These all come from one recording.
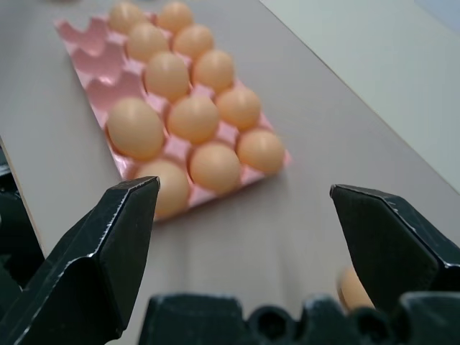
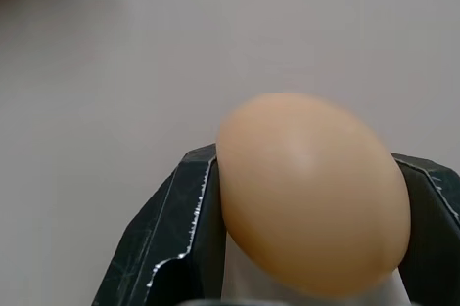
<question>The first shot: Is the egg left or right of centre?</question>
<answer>left</answer>
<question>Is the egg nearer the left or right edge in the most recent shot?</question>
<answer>right</answer>
